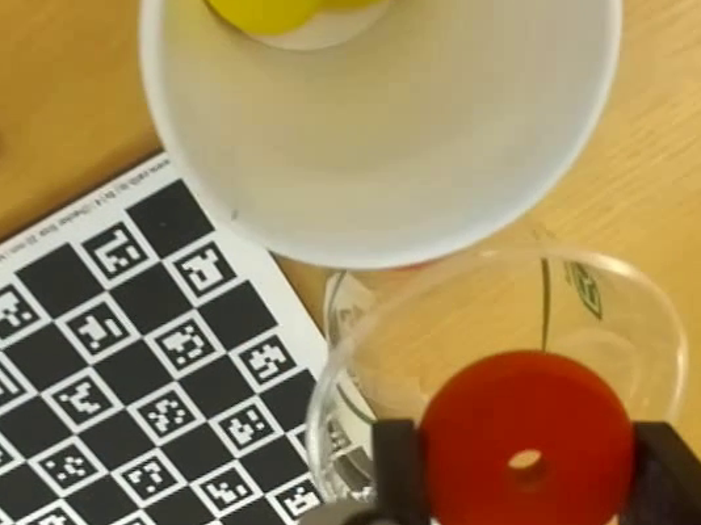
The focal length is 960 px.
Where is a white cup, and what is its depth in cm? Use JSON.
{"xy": [373, 146], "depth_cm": 23.3}
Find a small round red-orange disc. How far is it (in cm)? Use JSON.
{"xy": [524, 419], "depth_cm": 16.1}
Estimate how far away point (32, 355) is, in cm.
31.1
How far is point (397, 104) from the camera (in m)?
0.244
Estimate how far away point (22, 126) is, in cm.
27.8
